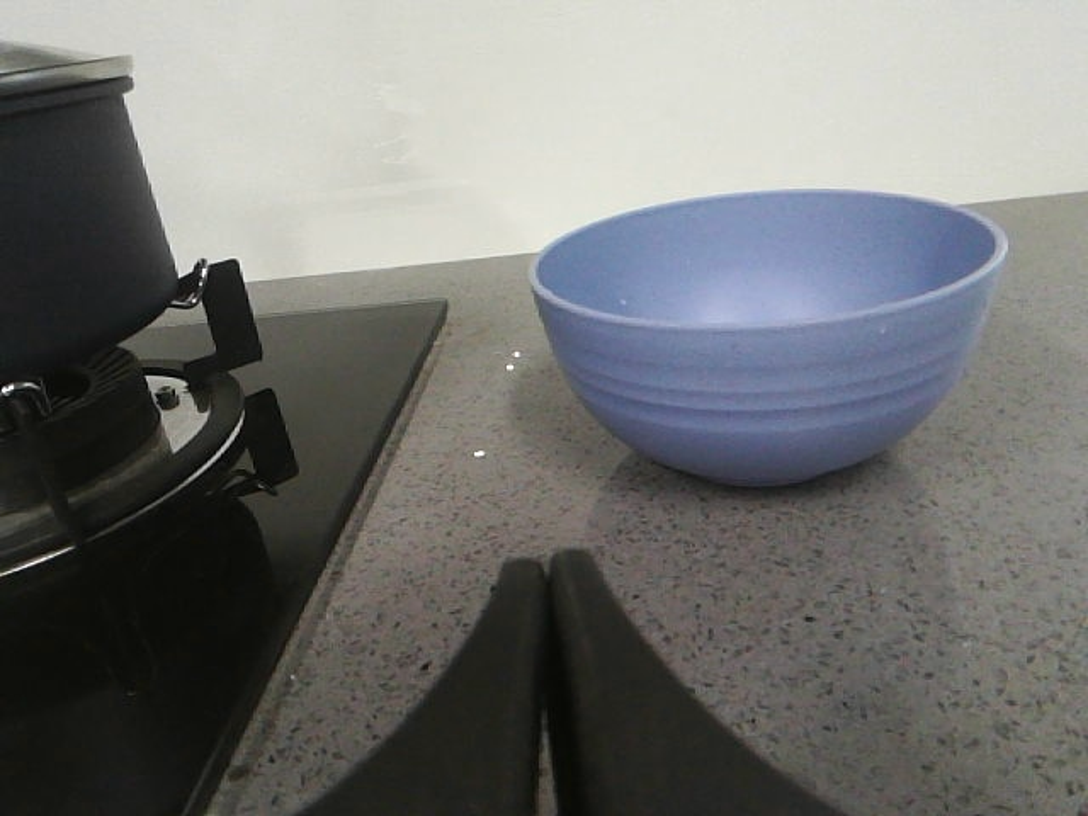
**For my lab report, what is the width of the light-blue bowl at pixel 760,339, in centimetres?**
12.4 centimetres

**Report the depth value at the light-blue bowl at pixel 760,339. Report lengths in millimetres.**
212 millimetres

